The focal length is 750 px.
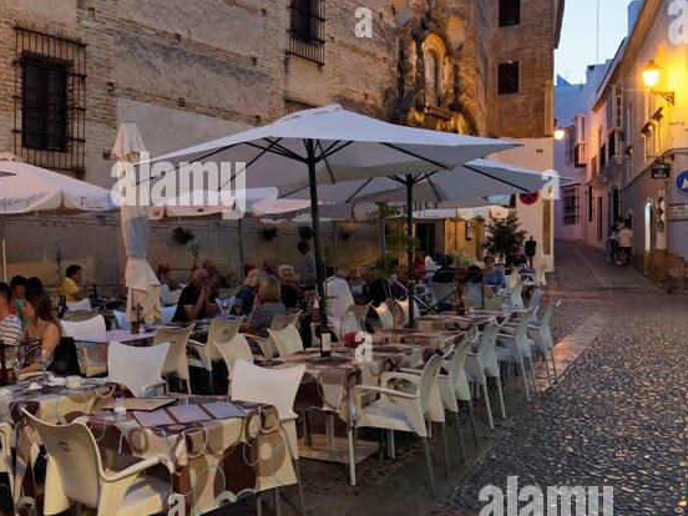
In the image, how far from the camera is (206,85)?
49.3ft

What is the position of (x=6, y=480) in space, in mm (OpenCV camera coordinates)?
(-2411, 1607, 5010)

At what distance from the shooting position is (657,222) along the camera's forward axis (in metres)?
25.1

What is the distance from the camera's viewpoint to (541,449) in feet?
21.1

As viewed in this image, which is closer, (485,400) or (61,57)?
(485,400)

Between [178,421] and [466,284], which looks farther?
[466,284]

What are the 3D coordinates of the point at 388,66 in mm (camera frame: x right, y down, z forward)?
(1107, -5497, 22095)

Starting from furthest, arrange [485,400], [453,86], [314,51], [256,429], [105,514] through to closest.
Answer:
[453,86] > [314,51] > [485,400] > [256,429] > [105,514]

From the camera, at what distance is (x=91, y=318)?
24.9 ft

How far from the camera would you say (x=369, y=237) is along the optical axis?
21.6 metres

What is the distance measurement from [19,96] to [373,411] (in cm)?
839

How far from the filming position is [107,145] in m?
12.6

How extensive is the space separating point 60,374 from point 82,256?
7.36 metres

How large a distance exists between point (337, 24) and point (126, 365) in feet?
52.1

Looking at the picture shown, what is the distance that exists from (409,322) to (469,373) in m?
1.10

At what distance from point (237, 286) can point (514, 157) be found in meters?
19.2

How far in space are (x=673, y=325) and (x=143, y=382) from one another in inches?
493

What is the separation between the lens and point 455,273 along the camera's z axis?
18121mm

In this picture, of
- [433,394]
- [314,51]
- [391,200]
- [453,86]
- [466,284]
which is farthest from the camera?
[453,86]

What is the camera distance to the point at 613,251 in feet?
97.6

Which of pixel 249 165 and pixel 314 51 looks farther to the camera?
pixel 314 51

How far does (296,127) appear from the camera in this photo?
632 cm

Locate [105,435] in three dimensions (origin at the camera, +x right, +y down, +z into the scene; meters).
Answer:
(-1.19, 0.89, 3.59)
